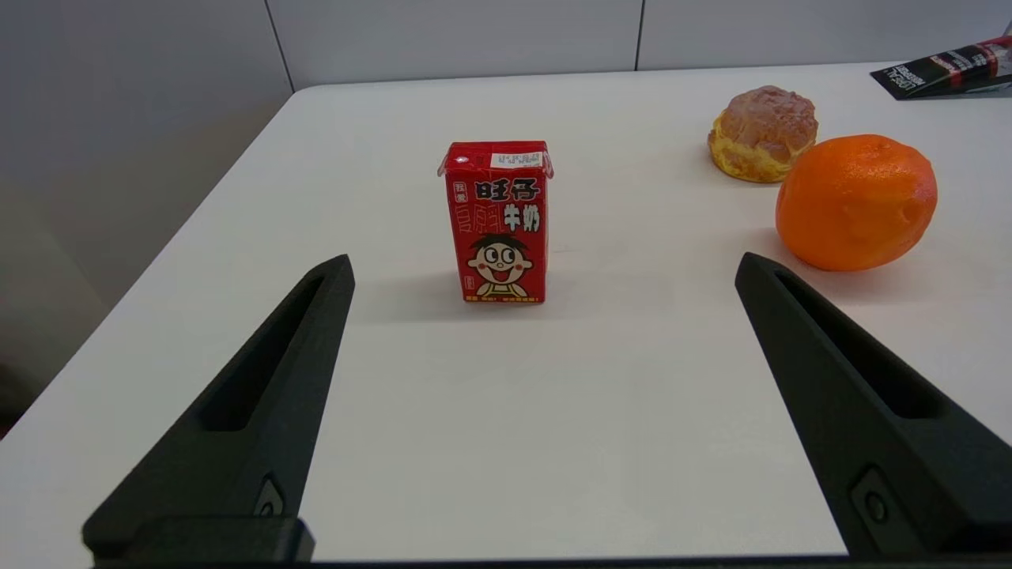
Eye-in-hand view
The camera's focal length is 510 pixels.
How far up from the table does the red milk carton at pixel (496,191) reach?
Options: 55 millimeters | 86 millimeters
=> 86 millimeters
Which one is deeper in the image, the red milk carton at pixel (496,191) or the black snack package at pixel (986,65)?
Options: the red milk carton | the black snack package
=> the black snack package
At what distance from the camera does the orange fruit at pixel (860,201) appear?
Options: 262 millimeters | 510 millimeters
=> 262 millimeters
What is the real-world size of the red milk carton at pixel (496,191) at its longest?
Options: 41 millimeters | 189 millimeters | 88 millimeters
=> 88 millimeters
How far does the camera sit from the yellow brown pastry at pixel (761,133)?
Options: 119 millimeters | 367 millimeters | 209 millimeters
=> 367 millimeters
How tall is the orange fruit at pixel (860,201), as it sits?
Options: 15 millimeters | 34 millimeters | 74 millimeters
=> 74 millimeters
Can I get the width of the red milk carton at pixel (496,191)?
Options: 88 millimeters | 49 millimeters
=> 49 millimeters
